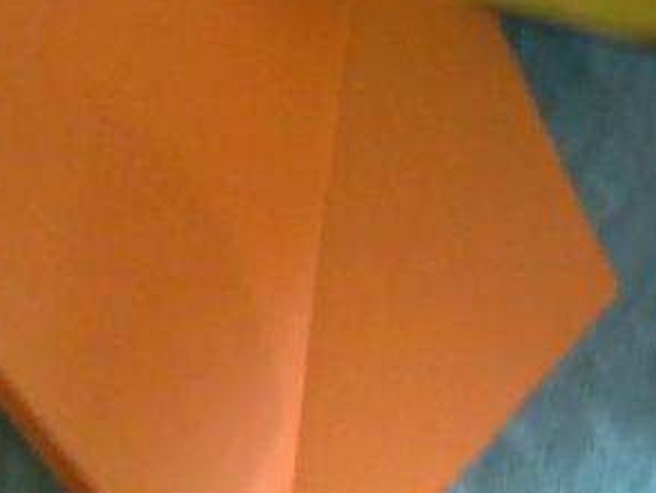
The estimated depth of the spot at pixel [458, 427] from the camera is 14 centimeters.
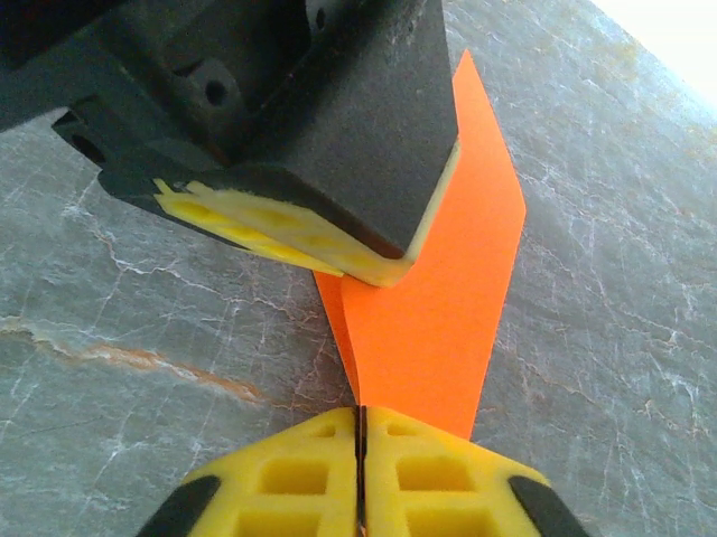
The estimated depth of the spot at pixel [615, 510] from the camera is 18 centimeters.
